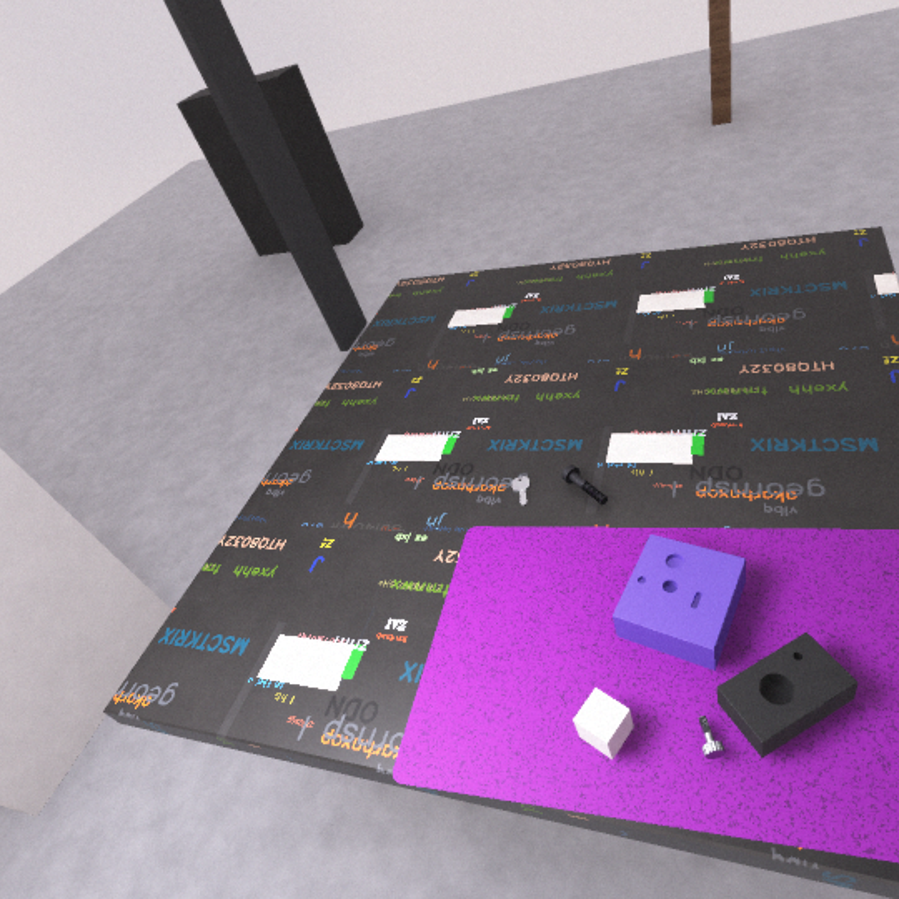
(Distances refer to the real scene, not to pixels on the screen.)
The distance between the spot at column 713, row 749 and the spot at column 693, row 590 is 117 mm.
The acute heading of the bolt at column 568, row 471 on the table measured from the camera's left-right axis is 60°.
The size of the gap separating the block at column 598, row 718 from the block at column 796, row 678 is 63 mm.
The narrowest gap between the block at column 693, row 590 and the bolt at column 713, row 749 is 40 mm.
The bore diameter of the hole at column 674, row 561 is 15 mm.
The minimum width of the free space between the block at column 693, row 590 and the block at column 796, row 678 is 20 mm.
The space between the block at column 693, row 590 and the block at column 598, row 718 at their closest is 58 mm.
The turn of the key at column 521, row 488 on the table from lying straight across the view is 90°.
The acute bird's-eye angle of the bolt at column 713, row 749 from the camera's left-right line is 88°.
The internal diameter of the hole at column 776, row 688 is 23 mm.
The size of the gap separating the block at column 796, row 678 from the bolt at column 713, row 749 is 15 mm.
